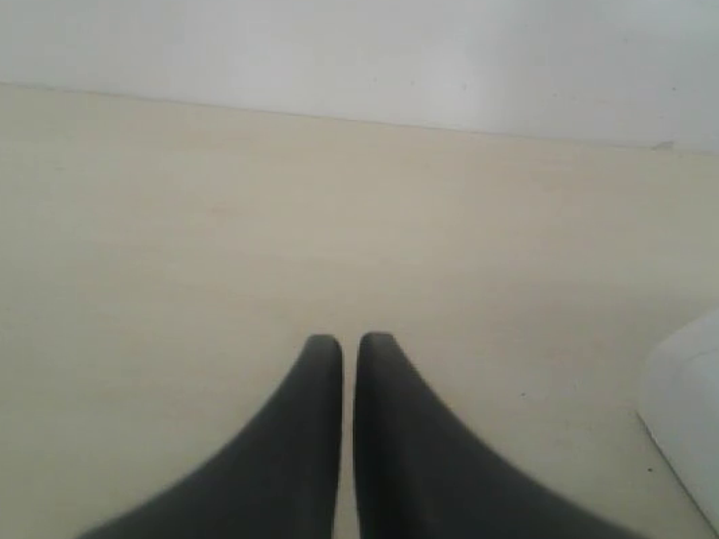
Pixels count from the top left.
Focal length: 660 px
Query: What is the depth value of point (640, 161)? Answer in cm.
Result: 61.3
Query: From this vantage point, how far off is point (74, 355)? Answer in cm.
Result: 34.1
Query: What's the as-the-crow-flies distance from point (540, 470) to point (238, 170)? Answer in cm.
Result: 33.6
Query: which is deeper point (238, 170) or point (319, 408)
Result: point (238, 170)
